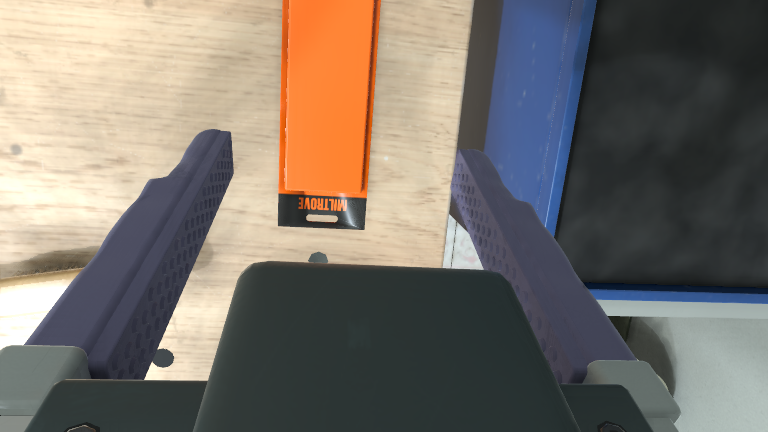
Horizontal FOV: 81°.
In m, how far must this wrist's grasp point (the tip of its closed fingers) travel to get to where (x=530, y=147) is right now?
0.207

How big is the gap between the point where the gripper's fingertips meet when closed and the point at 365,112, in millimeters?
196

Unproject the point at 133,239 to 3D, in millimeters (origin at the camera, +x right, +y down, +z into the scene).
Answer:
(-55, 5, 100)

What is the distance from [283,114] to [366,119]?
2.54 inches

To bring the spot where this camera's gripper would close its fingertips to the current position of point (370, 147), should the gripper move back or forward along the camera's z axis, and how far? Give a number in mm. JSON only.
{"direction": "forward", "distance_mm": 199}

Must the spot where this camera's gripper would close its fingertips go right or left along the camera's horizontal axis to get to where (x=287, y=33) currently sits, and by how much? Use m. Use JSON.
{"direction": "left", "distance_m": 0.058}

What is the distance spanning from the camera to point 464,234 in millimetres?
1342

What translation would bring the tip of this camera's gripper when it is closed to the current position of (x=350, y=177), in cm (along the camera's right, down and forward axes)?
(-1.3, -1.1, 19.7)

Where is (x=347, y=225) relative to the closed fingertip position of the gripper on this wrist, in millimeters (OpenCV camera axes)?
(-17, 28, 213)

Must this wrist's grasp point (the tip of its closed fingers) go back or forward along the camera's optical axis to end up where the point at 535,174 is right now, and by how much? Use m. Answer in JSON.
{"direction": "forward", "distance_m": 0.155}

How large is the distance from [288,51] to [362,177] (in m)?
0.110

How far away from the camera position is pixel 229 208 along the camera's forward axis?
36.6cm

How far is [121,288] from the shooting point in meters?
0.087

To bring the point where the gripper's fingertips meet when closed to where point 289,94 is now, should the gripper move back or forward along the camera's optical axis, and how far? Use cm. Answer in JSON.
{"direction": "forward", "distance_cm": 17.6}

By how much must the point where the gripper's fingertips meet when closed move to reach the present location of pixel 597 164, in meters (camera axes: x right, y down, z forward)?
(0.159, -0.015, 0.140)

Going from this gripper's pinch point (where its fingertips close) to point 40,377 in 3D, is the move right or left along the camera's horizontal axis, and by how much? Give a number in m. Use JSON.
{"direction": "left", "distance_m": 0.037}

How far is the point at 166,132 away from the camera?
345mm

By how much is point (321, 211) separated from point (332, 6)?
15.6cm

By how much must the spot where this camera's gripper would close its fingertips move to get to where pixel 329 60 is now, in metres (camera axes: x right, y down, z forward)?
(-0.027, -0.096, 0.173)

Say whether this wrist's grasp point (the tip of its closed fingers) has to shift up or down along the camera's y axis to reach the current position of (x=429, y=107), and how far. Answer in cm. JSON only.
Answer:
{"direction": "up", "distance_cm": 6.7}
